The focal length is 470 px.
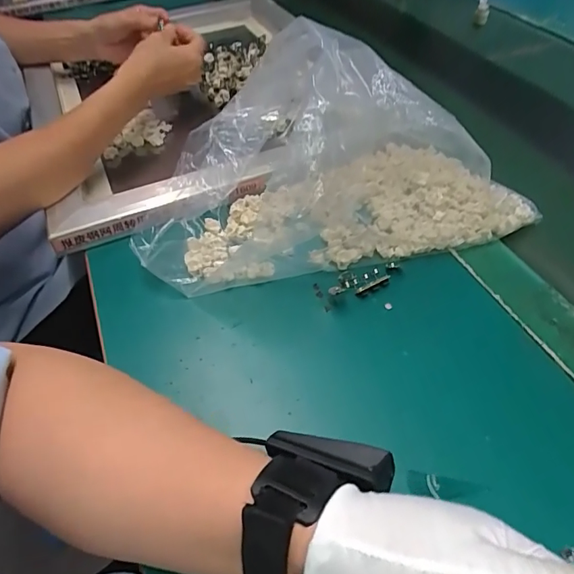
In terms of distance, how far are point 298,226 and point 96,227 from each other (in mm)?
189

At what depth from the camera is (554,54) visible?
0.79m

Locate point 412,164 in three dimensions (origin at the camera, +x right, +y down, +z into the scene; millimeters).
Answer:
(128, -125, 477)

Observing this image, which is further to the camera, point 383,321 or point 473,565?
point 383,321

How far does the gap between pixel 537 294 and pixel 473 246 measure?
0.225ft

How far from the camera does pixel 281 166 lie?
0.46 m

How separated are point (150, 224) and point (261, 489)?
277 mm

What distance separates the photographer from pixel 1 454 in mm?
253

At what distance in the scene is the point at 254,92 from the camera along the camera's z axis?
42.3cm

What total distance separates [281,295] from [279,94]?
0.18 meters

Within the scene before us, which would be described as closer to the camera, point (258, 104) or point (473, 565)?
point (473, 565)

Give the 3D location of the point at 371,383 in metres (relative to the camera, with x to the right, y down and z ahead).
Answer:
(0.076, 0.087, 0.421)

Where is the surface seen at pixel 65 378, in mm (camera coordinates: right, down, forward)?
(-136, 56, 288)

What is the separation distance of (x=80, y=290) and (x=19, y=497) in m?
0.38

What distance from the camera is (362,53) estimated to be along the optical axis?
1.239 feet

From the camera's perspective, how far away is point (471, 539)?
0.18 meters

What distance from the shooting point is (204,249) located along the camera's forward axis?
1.412 ft

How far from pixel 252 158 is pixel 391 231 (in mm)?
150

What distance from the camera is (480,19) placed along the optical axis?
0.83 metres

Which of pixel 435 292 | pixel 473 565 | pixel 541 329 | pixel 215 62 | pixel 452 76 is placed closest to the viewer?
pixel 473 565

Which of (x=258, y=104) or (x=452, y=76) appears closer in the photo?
(x=258, y=104)

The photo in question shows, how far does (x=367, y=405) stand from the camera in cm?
42.6

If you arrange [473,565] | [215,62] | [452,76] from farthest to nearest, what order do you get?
[452,76]
[215,62]
[473,565]
